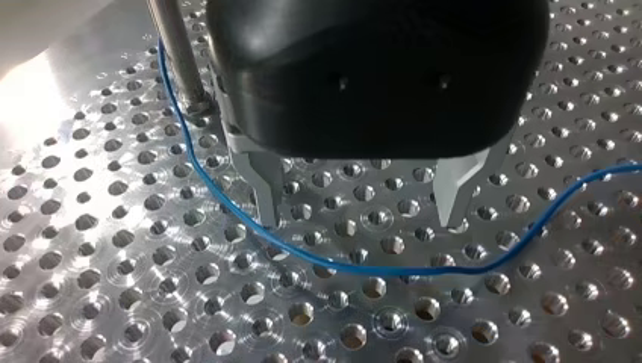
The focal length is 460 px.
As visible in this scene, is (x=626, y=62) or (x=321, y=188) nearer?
(x=321, y=188)

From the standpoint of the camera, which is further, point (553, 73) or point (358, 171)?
point (553, 73)

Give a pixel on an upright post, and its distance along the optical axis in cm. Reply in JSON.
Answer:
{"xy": [176, 58], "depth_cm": 21.0}

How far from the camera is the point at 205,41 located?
0.893 feet

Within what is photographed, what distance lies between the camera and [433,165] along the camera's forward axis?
0.202 m

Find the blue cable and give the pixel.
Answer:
[364,269]

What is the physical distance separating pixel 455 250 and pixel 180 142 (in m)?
0.135

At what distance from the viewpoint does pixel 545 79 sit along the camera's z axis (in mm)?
239

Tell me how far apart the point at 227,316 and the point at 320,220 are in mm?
53

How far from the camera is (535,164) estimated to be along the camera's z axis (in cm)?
20.4

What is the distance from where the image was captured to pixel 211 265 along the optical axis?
0.178 metres

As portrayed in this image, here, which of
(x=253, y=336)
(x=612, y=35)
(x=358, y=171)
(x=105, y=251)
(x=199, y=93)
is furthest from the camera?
(x=612, y=35)

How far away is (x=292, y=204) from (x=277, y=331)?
0.056m

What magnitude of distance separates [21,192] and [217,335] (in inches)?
4.62

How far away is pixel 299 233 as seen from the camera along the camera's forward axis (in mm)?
186

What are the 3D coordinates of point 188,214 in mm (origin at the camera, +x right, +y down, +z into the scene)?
(-58, 8, 195)

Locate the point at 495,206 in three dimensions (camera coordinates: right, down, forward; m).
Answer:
(0.070, 0.004, 0.190)

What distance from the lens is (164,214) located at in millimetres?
195

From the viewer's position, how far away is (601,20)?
0.271m
